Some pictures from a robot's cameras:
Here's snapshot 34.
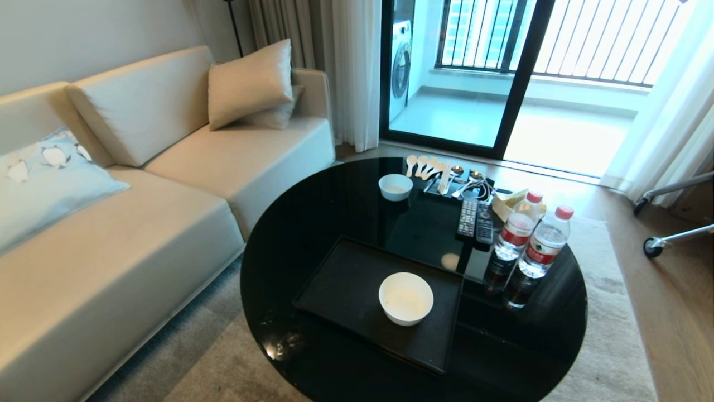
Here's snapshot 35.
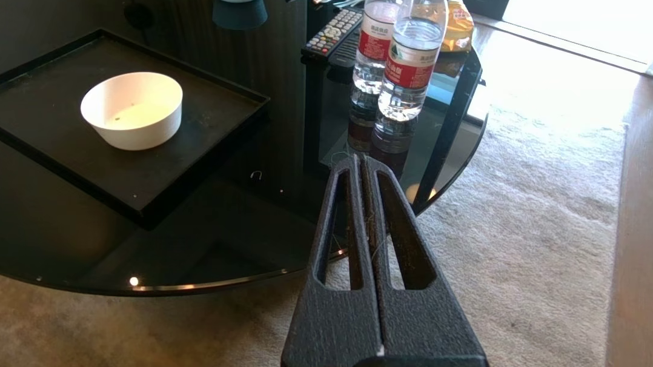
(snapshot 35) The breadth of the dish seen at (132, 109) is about 11.6 centimetres.
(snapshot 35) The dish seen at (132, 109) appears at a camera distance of 52.6 centimetres.
